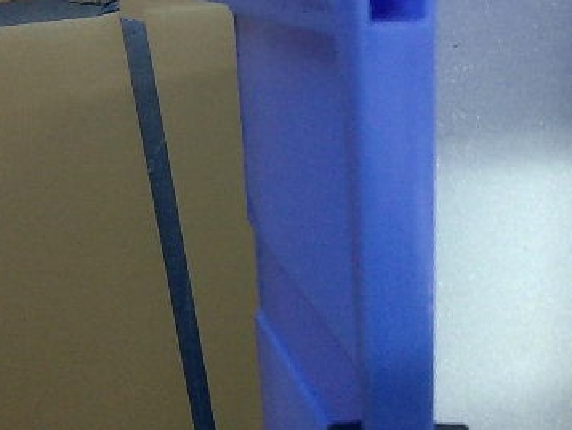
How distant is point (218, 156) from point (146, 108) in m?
0.037

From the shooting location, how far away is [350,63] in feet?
0.316

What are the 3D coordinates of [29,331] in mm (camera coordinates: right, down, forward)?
(-119, 54, 357)

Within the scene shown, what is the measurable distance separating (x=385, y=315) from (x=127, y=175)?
0.812 feet

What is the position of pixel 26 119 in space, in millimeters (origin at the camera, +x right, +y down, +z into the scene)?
(-112, -42, 331)

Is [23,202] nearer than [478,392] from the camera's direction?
No

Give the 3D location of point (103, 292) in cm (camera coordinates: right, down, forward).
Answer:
(-8.4, 3.6, 35.1)

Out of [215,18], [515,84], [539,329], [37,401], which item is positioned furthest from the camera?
[37,401]

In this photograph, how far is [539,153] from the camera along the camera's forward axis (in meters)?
0.221

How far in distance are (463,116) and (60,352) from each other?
23.5 centimetres

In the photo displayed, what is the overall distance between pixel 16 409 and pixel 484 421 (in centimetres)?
23.2

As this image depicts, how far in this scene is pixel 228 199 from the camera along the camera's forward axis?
1.113ft

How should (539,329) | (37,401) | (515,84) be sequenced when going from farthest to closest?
(37,401)
(539,329)
(515,84)

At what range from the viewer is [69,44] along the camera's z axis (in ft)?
1.059

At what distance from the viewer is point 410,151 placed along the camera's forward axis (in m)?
0.099

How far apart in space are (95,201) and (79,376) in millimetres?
87

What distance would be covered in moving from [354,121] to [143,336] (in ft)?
0.913

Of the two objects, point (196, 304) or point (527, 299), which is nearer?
point (527, 299)

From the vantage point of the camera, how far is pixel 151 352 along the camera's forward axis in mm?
359

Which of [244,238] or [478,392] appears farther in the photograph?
[244,238]

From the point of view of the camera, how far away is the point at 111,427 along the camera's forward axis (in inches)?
14.56

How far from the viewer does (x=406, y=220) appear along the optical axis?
0.102m

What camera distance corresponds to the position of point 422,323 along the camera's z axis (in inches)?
4.24
